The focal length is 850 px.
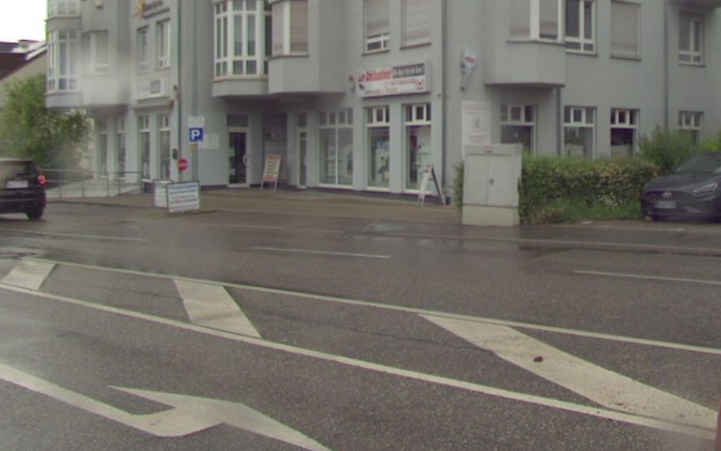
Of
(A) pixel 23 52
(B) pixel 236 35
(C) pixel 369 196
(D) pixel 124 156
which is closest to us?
(C) pixel 369 196

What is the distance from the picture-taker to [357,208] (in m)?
22.8

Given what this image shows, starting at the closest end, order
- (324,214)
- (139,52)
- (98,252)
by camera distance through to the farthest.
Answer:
(98,252) < (324,214) < (139,52)

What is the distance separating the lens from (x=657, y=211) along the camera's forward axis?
16176 mm

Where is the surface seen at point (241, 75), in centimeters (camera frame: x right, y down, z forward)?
(-382, -475, 2758)

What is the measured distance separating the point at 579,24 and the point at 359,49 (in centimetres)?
702

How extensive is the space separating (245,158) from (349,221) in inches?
689

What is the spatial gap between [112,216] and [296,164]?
674 centimetres

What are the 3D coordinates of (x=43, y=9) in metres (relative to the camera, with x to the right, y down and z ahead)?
(-13.08, -8.73, 35.84)

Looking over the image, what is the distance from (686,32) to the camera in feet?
100

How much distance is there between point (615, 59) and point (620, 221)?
9640 mm

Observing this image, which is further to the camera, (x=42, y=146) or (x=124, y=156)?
(x=42, y=146)

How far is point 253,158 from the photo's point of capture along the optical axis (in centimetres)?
3030

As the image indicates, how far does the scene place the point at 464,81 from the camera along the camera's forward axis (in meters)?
21.7

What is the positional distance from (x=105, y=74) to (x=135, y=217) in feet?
39.7

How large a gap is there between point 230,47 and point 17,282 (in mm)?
17486

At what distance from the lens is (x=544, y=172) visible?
16.6 metres

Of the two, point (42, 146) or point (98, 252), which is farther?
point (42, 146)

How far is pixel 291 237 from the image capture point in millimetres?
16374

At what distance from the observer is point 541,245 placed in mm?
13574

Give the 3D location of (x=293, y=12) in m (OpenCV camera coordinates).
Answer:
(-2.03, -6.31, 25.57)

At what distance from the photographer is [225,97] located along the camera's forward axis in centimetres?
2758

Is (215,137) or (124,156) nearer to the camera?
(215,137)
